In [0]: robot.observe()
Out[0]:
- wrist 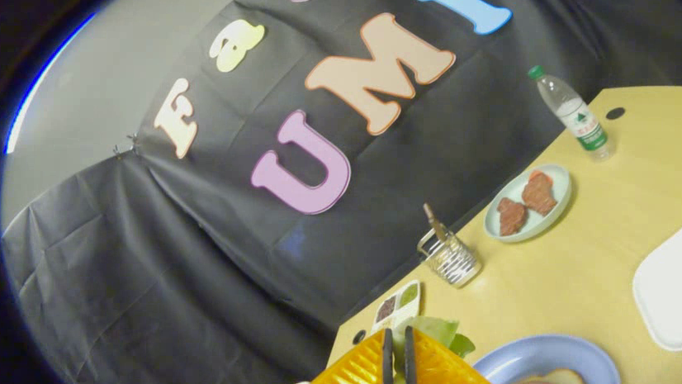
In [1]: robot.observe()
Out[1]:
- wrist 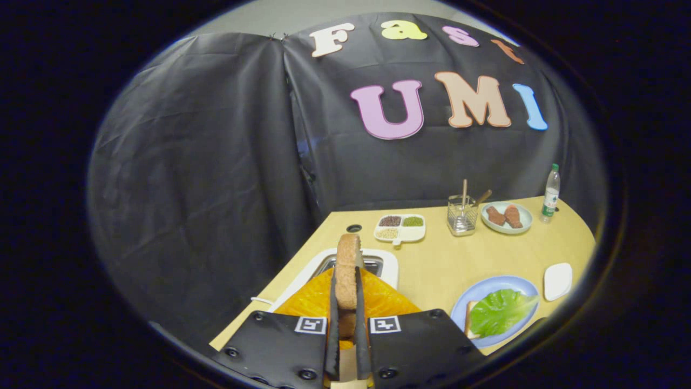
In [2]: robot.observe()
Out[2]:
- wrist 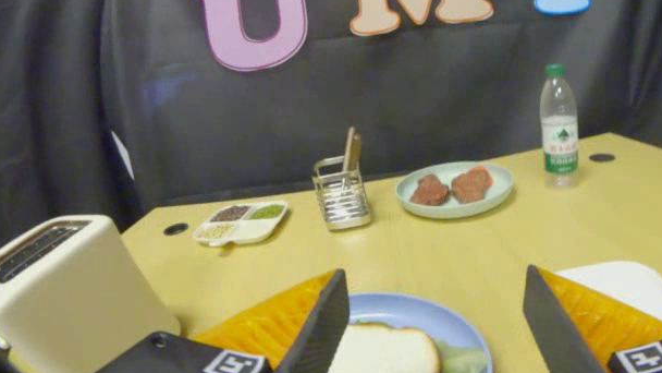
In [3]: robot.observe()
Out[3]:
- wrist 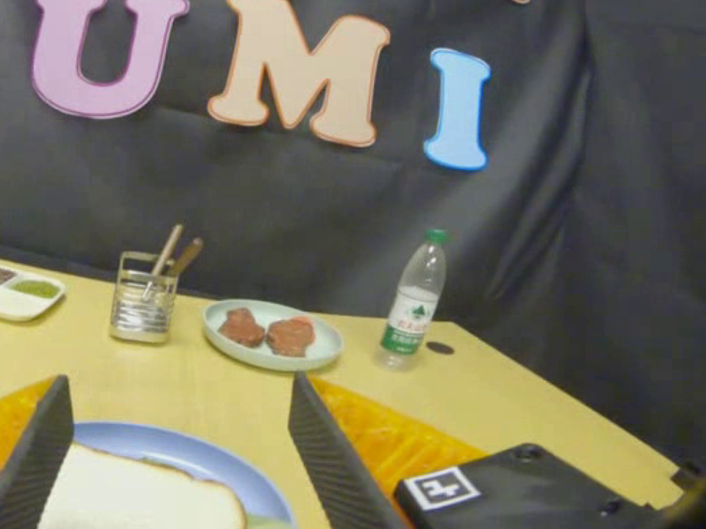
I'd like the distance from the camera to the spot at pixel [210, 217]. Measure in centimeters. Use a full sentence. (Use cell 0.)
Seen from the camera, the spot at pixel [210, 217] lies at a depth of 94.9 cm.
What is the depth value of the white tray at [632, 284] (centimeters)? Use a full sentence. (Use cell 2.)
The depth at the white tray at [632, 284] is 24.0 cm.
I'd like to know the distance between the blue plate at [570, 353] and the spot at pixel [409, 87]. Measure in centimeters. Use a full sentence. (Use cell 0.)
The distance separating the blue plate at [570, 353] and the spot at pixel [409, 87] is roughly 80.0 cm.
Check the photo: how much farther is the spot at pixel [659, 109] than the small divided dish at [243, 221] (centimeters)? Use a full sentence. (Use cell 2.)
The spot at pixel [659, 109] is farther from the camera than the small divided dish at [243, 221] by 12.2 cm.
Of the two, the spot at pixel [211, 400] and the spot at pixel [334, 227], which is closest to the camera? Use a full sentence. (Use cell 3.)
For the spot at pixel [211, 400] versus the spot at pixel [334, 227], closer to the camera is the spot at pixel [211, 400].
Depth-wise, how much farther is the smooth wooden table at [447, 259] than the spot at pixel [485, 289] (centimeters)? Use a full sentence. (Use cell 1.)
Compared with the spot at pixel [485, 289], the smooth wooden table at [447, 259] is farther from the lens by 15.6 cm.
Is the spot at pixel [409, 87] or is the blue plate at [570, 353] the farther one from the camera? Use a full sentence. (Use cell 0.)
Given the spot at pixel [409, 87] and the blue plate at [570, 353], the farther one from the lens is the spot at pixel [409, 87].
